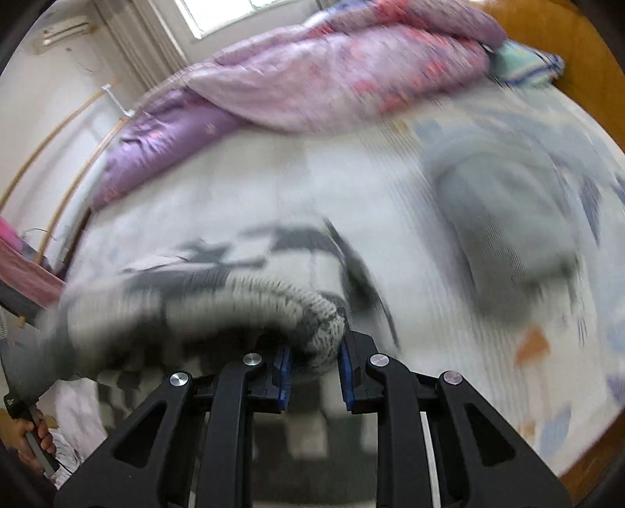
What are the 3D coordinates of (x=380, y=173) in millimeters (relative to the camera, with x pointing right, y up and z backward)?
(119, 145, -405)

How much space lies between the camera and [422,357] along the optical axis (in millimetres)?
249

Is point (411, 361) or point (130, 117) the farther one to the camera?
point (130, 117)

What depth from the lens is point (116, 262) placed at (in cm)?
50.0

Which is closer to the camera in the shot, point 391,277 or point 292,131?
point 391,277

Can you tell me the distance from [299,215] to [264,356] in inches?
13.50

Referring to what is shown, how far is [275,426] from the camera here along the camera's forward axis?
0.795 ft

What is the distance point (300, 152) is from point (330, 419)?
0.49 metres

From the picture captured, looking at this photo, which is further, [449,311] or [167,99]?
[167,99]

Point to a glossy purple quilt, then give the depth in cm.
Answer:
(313, 78), 50.1 cm

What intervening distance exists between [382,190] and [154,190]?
66.2 cm

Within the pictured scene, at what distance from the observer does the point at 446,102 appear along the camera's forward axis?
0.47 metres

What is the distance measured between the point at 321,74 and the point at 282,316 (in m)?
0.63

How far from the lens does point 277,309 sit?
0.283 feet

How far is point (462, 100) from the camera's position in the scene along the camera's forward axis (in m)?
0.46

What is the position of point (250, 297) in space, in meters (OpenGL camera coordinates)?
(-0.024, -0.016, -0.087)

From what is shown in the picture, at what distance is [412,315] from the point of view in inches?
10.88

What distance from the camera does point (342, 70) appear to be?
1.536ft

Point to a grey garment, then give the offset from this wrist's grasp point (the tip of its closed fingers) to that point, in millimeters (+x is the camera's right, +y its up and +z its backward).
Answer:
(508, 235), offset (195, 56, -55)
